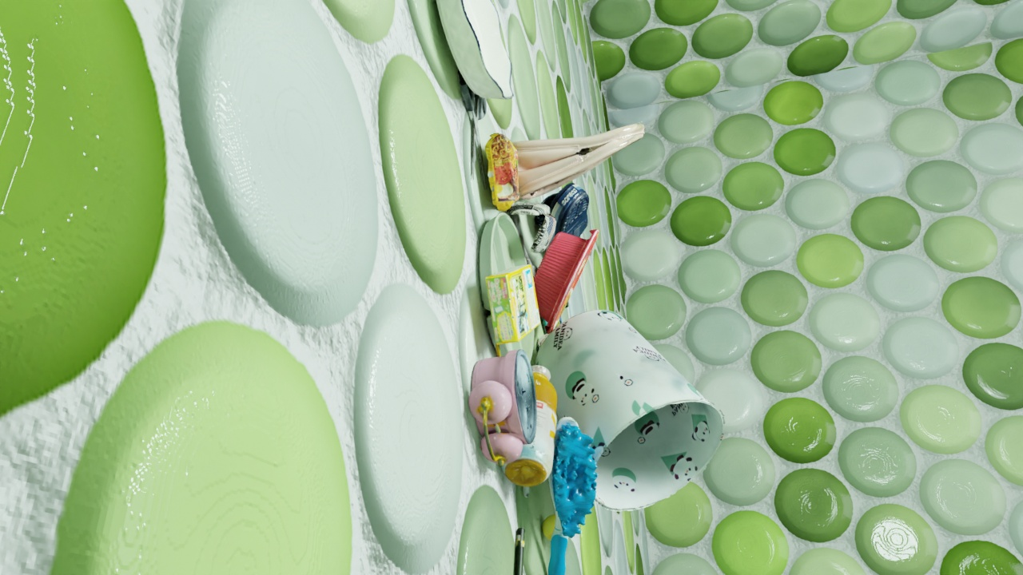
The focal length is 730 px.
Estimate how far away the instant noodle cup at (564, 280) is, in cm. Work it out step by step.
Opposite edges: (595, 229), (545, 332)
Physical span across the view ≈ 19.2 cm
Apparent span = √((595 − 545)² + (332 − 229)²) = 114 px
Depth = focal length × physical span ÷ apparent span = 730 × 19.2 ÷ 114 = 122.9 cm
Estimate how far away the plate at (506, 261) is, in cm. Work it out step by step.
Opposite edges: (504, 213), (529, 359)
Physical span across the view ≈ 21.6 cm
Apparent span = √((529 − 504)² + (359 − 213)²) = 148 px
Depth = focal length × physical span ÷ apparent span = 730 × 21.6 ÷ 148 = 106.5 cm
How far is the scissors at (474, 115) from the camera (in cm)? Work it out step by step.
Opposite edges: (461, 75), (472, 176)
Physical span across the view ≈ 14.4 cm
Apparent span = √((472 − 461)² + (176 − 75)²) = 102 px
Depth = focal length × physical span ÷ apparent span = 730 × 14.4 ÷ 102 = 103.1 cm
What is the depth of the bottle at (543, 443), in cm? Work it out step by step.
Opposite edges: (548, 370), (517, 485)
Physical span across the view ≈ 16.5 cm
Apparent span = √((548 − 517)² + (485 − 370)²) = 119 px
Depth = focal length × physical span ÷ apparent span = 730 × 16.5 ÷ 119 = 101.2 cm
